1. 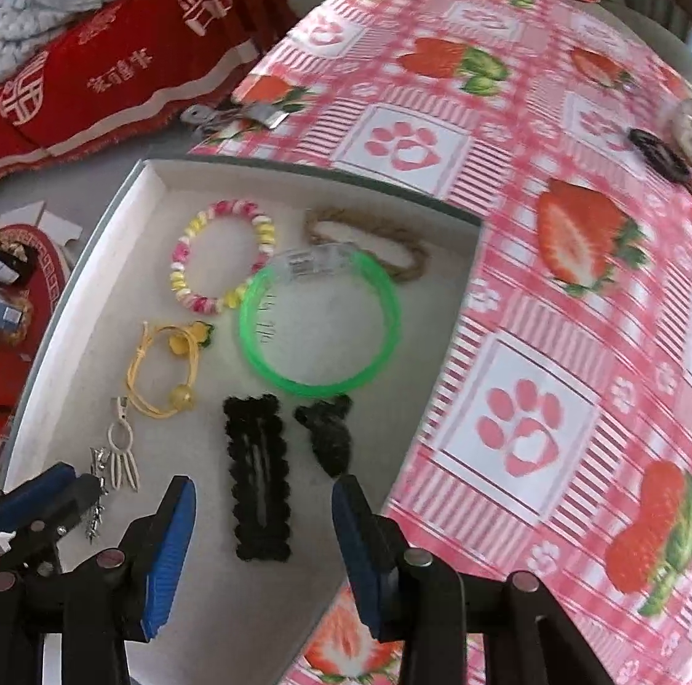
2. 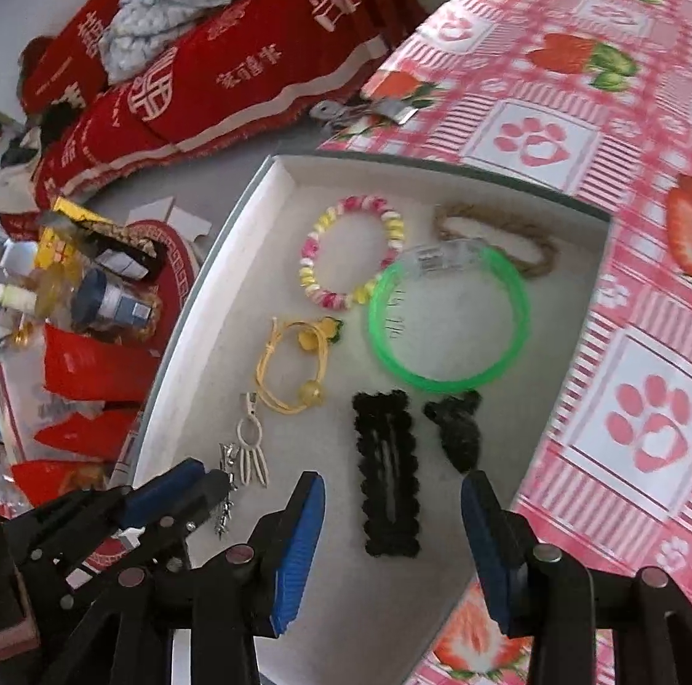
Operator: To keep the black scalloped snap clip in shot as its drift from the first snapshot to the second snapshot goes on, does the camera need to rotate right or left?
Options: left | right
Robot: right
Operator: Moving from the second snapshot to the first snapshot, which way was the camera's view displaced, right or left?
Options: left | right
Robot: right
